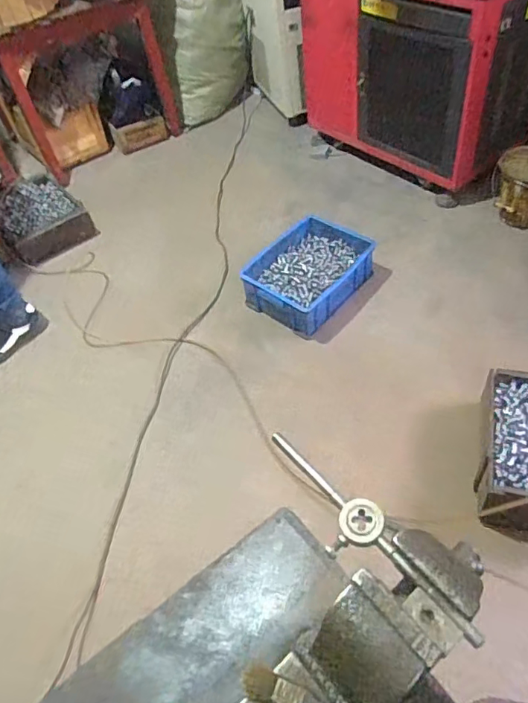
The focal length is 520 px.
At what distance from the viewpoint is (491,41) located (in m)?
1.651

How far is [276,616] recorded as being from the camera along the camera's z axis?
2.127 feet

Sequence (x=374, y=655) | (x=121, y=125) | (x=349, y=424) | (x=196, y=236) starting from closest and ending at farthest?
(x=374, y=655) < (x=349, y=424) < (x=196, y=236) < (x=121, y=125)

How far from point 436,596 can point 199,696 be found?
30.6 cm

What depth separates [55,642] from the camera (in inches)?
55.46

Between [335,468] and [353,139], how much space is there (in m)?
1.637

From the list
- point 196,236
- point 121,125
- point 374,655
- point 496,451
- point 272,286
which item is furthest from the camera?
point 121,125

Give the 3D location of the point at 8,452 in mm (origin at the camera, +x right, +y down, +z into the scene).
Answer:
(-819, 318, 1754)

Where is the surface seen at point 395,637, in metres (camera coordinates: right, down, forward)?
(0.121, 0.258, 0.481)

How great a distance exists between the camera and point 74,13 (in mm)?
2132

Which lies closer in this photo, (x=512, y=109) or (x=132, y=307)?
(x=132, y=307)

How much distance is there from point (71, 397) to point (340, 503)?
54.69 inches

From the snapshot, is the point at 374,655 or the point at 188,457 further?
the point at 188,457

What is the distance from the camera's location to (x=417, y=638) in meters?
0.477

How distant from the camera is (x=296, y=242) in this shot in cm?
186.2

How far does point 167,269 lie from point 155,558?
3.748 ft

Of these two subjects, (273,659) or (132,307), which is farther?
(132,307)

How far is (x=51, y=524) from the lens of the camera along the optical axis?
5.058ft

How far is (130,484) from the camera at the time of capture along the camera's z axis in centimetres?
146.3

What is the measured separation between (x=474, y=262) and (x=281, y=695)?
164.9 cm

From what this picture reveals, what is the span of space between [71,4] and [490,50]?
66.45 inches

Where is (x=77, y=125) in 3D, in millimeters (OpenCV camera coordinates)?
(-898, -1108, 2493)

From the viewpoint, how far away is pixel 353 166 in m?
2.326
